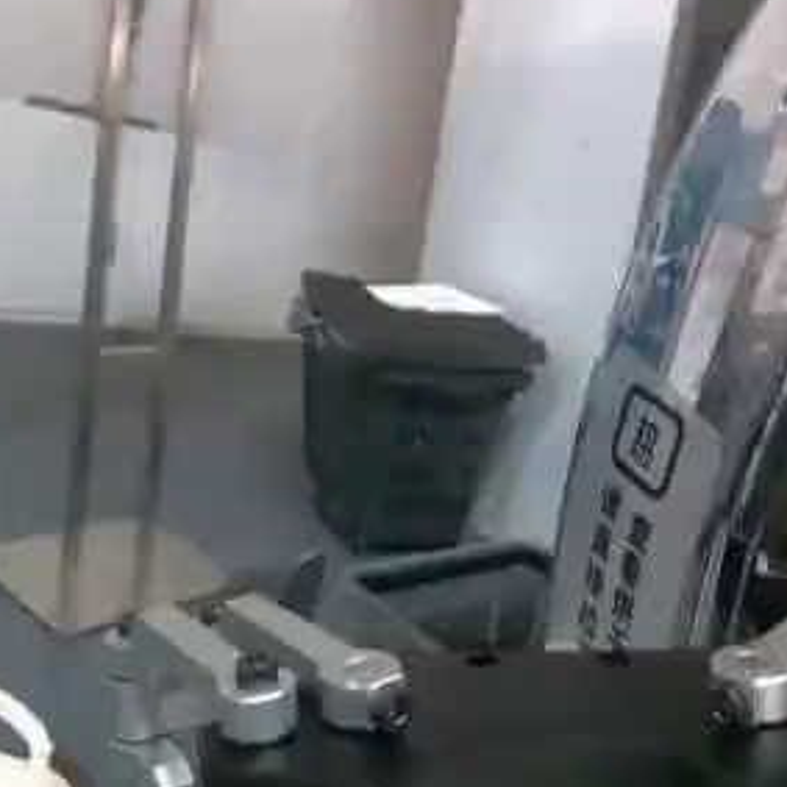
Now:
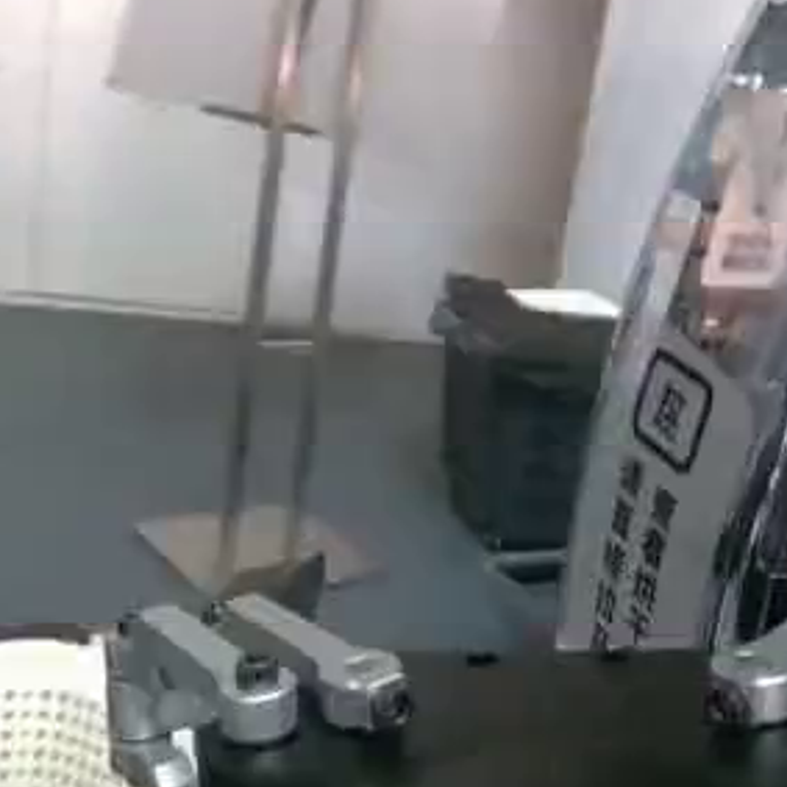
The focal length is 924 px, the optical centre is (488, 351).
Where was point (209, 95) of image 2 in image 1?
[34, 86]
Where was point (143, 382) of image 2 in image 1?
out of view
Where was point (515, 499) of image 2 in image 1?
[383, 501]
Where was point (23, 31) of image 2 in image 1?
out of view
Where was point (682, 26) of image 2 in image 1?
[533, 20]
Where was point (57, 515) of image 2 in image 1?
out of view
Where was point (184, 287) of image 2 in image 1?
[21, 290]
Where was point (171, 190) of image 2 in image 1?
[2, 186]
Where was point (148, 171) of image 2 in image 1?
out of view
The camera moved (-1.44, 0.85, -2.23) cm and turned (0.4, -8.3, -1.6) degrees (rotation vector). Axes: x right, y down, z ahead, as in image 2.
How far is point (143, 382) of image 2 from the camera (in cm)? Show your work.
Same point in image 1: out of view, so can't triangulate
Depth ≈ 234.6 cm
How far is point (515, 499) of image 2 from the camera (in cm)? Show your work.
Same point in image 1: (383, 501)
Lens distortion: small
With the camera's turn undone = (383, 501) rotated by (-0.4, 8.3, 1.6) degrees = (513, 506)
Shift in y = 506 - 499 = 7 px, too small to triangulate
Depth ≈ 160.6 cm
